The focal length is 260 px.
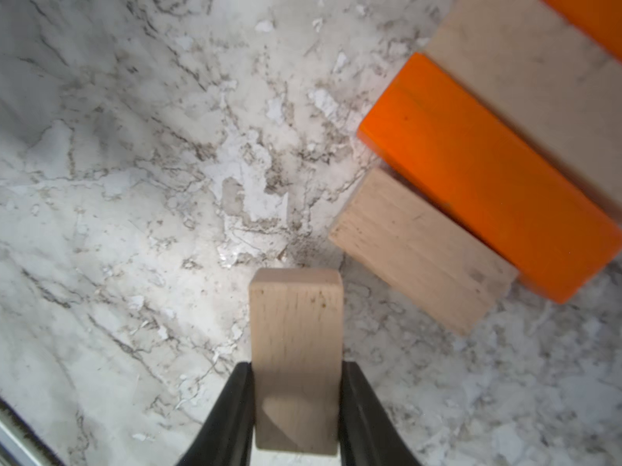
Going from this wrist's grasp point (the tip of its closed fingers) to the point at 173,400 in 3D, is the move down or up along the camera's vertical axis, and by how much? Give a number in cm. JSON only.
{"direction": "down", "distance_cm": 2.6}

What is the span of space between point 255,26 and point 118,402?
0.569 feet

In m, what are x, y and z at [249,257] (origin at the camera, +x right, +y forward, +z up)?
(-0.027, 0.111, -0.010)

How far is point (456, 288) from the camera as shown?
0.095 metres

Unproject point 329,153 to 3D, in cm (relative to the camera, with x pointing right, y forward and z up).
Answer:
(0.7, 10.5, 2.9)

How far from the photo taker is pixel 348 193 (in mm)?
107

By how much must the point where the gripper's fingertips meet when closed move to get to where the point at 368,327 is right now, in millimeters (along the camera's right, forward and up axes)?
(31, 17, 13)

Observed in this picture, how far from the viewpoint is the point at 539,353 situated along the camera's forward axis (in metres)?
0.110

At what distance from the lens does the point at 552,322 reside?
10.9 cm

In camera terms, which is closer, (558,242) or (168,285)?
(558,242)

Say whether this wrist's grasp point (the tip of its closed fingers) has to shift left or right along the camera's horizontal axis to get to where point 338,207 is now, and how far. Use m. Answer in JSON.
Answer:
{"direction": "right", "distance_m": 0.018}

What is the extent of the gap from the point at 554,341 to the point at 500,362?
2.1 centimetres

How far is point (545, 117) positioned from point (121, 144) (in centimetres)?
15.7

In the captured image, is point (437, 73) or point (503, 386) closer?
point (437, 73)

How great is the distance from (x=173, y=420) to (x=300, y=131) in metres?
0.140

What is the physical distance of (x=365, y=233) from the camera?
0.309 ft

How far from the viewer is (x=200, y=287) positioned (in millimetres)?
114

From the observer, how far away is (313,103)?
10.3cm

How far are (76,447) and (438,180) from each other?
211 millimetres

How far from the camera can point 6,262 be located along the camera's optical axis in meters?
0.118

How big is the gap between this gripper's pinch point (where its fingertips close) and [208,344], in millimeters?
46

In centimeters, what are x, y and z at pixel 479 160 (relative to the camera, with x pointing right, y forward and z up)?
(5.4, 9.0, 2.2)

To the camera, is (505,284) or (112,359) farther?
(112,359)

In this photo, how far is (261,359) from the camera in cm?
8.2

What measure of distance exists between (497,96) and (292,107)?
0.223ft
